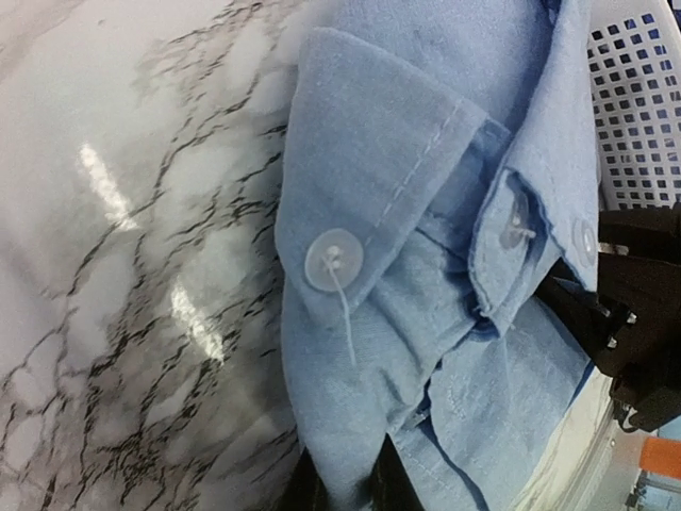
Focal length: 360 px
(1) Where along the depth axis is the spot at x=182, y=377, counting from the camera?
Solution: 0.089 m
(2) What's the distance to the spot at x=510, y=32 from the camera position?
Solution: 0.082 m
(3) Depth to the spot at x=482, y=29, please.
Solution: 0.080 m
